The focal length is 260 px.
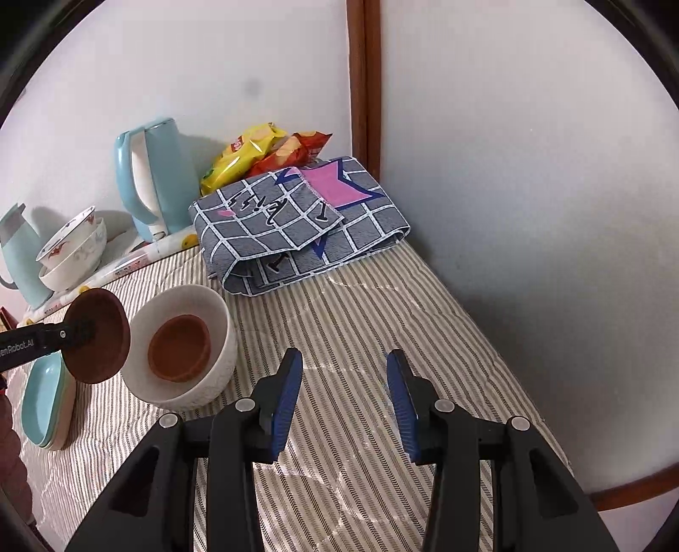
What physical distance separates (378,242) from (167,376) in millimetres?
276

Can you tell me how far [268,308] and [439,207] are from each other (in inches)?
13.39

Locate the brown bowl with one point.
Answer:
(100, 336)

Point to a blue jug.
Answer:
(19, 255)

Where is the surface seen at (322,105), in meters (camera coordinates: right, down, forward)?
(-0.050, -0.403, 0.466)

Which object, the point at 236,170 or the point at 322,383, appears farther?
the point at 236,170

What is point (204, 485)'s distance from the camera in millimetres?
149

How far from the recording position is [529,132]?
20.3 centimetres

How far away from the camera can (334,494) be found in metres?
0.157

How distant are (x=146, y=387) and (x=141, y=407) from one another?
63 millimetres

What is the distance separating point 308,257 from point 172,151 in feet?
0.965

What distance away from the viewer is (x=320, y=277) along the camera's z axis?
313mm

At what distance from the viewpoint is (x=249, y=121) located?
0.430 metres

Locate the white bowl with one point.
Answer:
[187, 387]

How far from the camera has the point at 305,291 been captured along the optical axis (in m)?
0.297

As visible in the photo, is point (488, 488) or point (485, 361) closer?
point (488, 488)

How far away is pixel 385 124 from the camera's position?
1.561 ft

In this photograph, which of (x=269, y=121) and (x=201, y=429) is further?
(x=269, y=121)

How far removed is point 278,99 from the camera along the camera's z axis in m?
0.421

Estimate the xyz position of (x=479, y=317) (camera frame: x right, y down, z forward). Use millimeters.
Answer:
(237, 48, 416)
